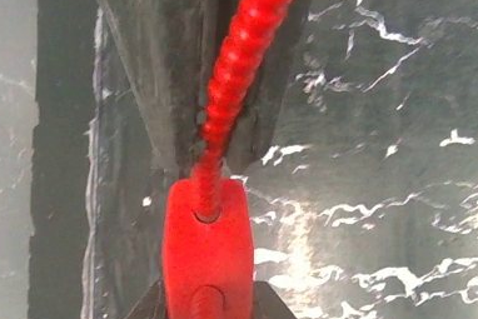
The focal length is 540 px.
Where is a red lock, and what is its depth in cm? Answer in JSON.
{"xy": [205, 254], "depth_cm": 11.4}
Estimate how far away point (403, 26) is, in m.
0.308
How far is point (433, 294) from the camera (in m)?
0.299
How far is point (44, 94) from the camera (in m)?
0.397
